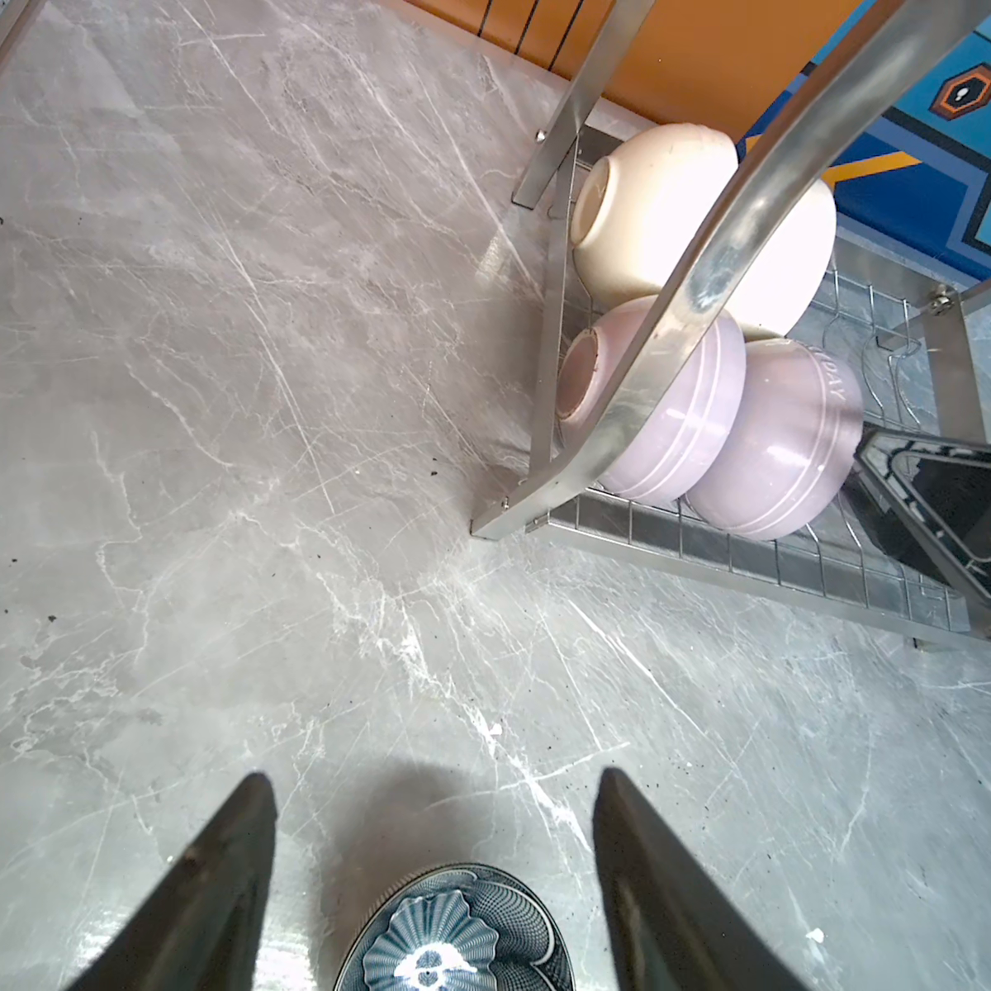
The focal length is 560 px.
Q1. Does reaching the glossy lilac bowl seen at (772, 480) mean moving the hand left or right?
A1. right

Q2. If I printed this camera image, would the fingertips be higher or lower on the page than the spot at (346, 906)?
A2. higher

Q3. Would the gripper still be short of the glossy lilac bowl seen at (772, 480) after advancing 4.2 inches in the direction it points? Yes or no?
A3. yes

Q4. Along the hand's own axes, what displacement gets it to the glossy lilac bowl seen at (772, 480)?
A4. right by 6.9 inches, down by 1.6 inches, forward by 7.8 inches

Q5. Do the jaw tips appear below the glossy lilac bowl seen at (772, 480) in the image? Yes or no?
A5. yes

